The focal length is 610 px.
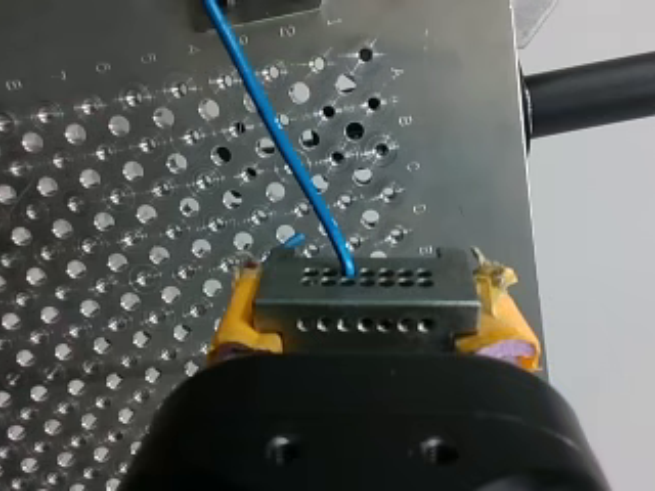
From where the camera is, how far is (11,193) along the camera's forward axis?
29.1 centimetres

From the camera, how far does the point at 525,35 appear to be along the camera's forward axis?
0.916 ft

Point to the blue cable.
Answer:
(281, 140)

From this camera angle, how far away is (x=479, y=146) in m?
0.286

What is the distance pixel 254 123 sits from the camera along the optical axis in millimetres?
282

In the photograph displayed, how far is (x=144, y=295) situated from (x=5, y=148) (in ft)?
0.289

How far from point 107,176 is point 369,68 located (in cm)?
12.8

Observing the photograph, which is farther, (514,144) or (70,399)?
(70,399)

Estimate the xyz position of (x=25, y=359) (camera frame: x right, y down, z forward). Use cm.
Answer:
(-14.7, 5.6, 31.2)

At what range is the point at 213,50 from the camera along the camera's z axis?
0.271m

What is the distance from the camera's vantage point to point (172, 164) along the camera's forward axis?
0.288 m

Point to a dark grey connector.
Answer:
[363, 281]

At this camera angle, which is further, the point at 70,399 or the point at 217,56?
the point at 70,399

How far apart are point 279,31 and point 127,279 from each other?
135 mm

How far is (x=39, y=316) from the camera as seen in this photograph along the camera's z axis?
0.307 m

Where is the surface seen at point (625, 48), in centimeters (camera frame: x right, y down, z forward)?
(14.6, -9.7, 29.7)

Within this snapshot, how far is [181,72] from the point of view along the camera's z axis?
0.275m

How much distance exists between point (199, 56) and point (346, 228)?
10.1cm
